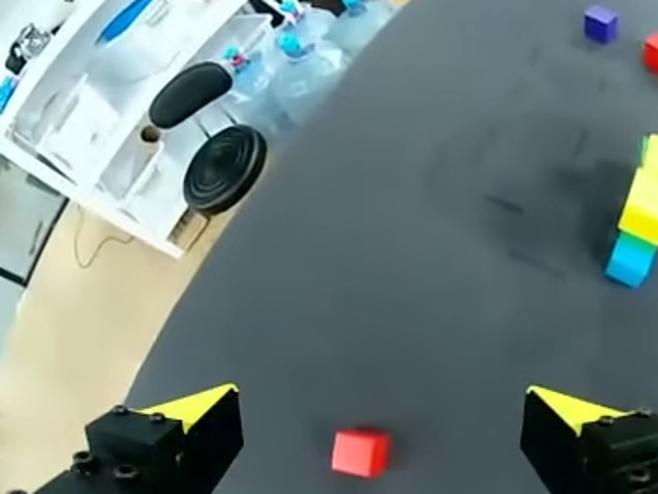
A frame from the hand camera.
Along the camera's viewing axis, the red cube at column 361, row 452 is 25cm out.
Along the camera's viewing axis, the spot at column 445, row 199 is 33cm out.
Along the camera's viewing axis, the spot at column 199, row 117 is 123cm out.
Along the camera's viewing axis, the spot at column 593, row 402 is 21cm out.
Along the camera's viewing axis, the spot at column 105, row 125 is 120cm out.
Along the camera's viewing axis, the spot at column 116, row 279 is 188cm out.
